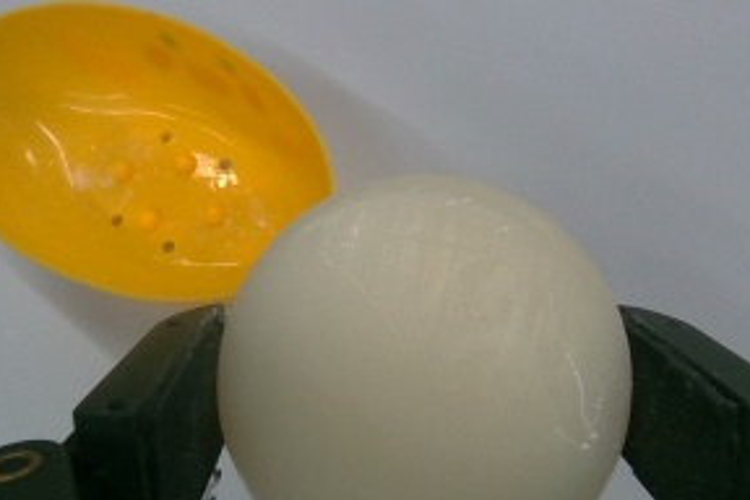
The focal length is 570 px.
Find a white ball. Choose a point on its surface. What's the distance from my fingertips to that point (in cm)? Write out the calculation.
Where the fingertips would meet: at (416, 345), depth ≈ 11.2 cm
White ball: at (423, 360), depth ≈ 8.0 cm
Ahead = object depth - fingertip depth = 8.0 - 11.2 = -3.2 cm
Right of the fingertips ≈ -0.2 cm
Down from the fingertips ≈ 0.0 cm
Total distance = √(ahead² + right² + down²) = √((-3.2)² + (-0.2)² + 0.0²) = 3.2 cm
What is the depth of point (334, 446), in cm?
8.3
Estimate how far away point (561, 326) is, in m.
0.082
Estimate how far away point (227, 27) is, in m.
0.222
